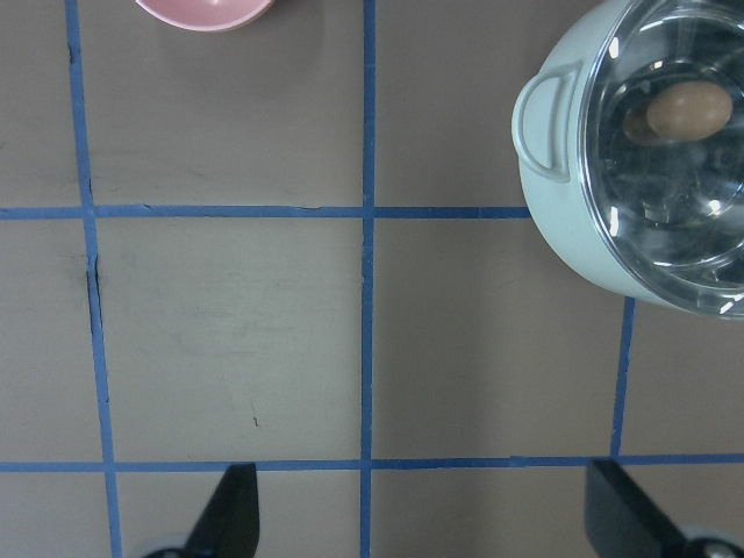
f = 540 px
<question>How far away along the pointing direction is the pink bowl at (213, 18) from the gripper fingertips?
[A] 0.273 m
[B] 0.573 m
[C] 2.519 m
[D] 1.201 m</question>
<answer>[A] 0.273 m</answer>
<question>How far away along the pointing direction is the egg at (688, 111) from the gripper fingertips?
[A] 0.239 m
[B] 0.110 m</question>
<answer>[A] 0.239 m</answer>
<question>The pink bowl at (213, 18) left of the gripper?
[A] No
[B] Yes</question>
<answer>[B] Yes</answer>
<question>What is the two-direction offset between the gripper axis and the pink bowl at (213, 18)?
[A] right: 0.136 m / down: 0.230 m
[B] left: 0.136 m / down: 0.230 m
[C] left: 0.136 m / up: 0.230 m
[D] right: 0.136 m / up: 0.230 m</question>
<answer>[C] left: 0.136 m / up: 0.230 m</answer>
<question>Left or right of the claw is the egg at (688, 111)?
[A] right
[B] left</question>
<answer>[A] right</answer>
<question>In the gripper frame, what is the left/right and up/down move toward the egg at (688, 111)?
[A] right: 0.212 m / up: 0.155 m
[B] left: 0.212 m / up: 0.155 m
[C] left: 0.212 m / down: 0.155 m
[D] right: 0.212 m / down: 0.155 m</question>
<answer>[A] right: 0.212 m / up: 0.155 m</answer>
